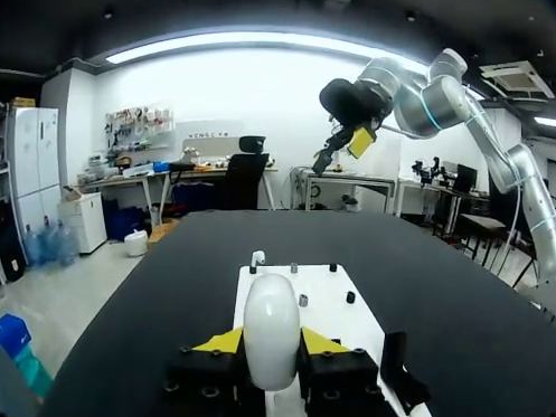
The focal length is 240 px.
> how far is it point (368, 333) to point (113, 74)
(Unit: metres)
4.22
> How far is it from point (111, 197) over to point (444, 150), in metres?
5.19
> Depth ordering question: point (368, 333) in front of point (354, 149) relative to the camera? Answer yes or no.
Yes
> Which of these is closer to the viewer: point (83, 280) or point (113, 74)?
point (83, 280)
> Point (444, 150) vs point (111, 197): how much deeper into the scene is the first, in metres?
0.44
